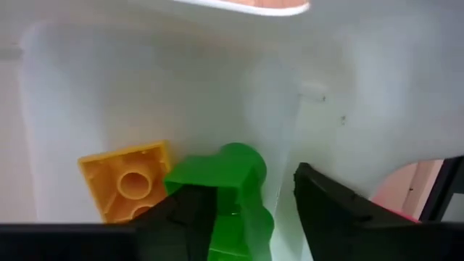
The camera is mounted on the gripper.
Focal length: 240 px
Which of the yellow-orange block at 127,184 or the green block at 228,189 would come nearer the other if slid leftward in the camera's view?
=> the green block
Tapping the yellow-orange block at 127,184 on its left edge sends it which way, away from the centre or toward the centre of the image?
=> toward the centre
